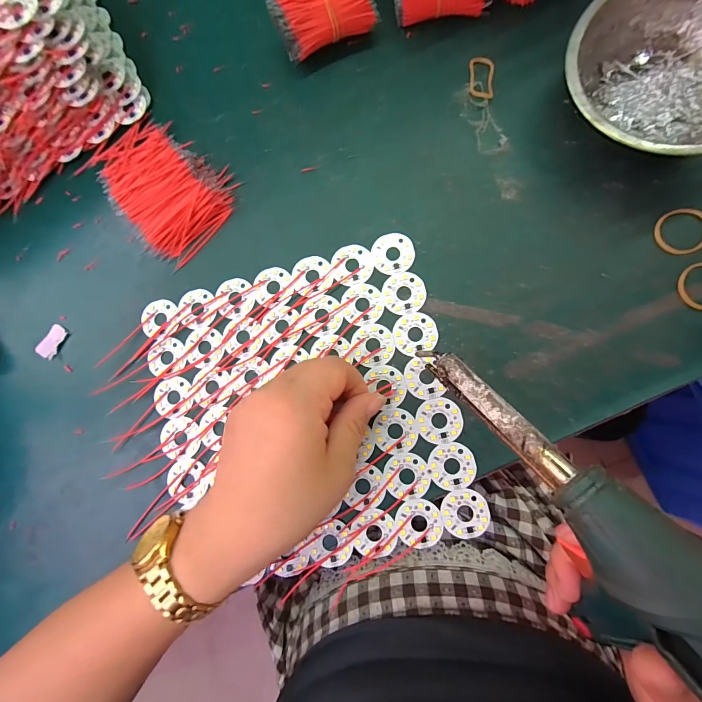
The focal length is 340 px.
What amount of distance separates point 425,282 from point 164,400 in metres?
0.213

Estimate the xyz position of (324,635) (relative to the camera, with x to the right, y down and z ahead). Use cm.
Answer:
(-2.2, 23.6, 27.9)

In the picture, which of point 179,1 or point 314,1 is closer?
point 314,1

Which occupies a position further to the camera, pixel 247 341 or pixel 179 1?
pixel 179 1

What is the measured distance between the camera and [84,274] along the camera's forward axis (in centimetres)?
27.1

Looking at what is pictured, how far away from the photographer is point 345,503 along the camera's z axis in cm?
23.1

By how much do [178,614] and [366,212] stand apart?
0.267 m

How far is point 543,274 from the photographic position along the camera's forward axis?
0.765 ft

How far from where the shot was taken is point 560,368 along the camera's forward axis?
22.5 cm

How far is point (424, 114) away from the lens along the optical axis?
256 millimetres

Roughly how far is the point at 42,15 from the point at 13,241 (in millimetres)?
163

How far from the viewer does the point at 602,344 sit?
223mm

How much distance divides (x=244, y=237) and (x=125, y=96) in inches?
6.22

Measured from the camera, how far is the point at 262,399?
0.179 metres

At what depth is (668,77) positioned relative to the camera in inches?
9.15

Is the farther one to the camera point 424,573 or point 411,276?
point 424,573

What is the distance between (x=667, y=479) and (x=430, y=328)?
0.947 m

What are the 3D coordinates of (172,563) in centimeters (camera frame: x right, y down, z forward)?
(-8.9, 10.6, 16.7)

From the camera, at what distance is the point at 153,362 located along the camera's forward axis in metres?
0.257

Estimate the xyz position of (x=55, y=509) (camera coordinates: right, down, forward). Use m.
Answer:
(-0.224, 0.120, 0.255)

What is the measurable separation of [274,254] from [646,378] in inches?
10.54
